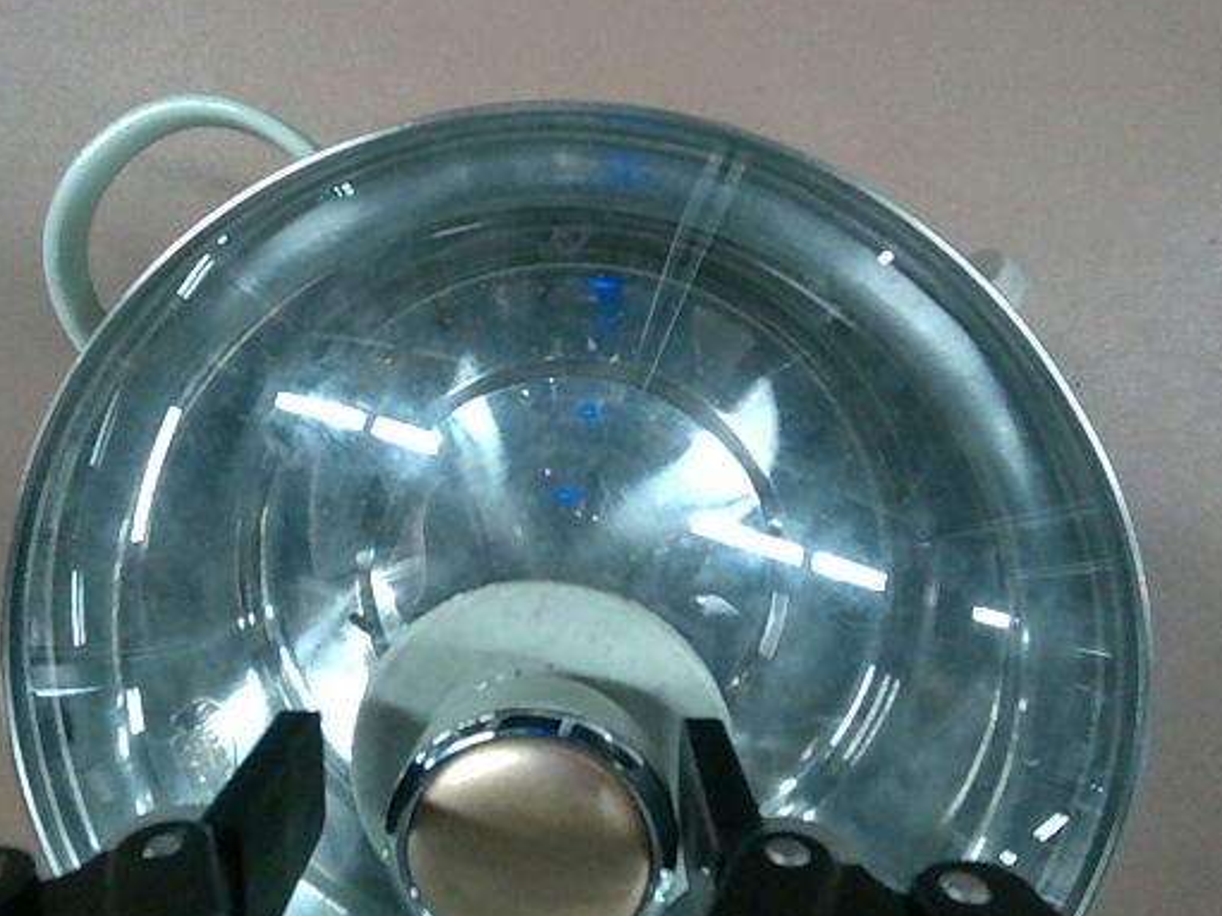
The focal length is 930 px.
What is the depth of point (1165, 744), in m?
0.318
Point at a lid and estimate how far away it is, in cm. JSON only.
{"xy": [622, 352], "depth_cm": 21.3}
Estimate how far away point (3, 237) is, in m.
0.327
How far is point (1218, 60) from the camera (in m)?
0.291
